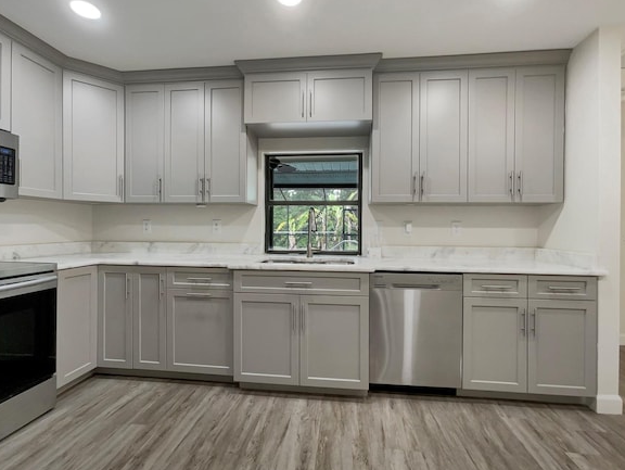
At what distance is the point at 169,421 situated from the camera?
6.83ft

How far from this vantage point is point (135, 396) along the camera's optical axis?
240 centimetres

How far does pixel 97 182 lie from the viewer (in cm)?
290

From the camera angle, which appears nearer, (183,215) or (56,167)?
(56,167)

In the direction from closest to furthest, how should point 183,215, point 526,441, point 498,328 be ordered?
point 526,441
point 498,328
point 183,215

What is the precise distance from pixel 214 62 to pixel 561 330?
3.25 metres

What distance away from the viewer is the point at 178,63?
2.81 meters

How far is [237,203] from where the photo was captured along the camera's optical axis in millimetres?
2998

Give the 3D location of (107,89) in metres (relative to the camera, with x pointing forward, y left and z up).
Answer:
(2.96, 1.76, 1.25)

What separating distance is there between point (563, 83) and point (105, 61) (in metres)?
3.61

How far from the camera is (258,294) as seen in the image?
245cm

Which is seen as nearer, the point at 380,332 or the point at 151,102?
the point at 380,332

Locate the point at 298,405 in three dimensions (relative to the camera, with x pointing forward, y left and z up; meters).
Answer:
(2.28, 0.09, -1.16)

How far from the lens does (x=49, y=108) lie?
262cm

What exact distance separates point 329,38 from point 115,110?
6.42 ft

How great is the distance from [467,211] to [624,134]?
2.01 m

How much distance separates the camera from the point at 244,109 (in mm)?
2786

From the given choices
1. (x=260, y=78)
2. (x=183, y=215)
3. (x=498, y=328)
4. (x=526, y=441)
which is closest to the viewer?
(x=526, y=441)

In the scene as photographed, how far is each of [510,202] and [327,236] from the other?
5.08 ft

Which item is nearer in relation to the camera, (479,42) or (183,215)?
(479,42)

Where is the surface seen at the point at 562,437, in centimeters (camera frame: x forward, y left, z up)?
(192, -145, -117)

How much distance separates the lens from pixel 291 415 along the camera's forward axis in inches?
85.1

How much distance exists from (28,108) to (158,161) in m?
0.91
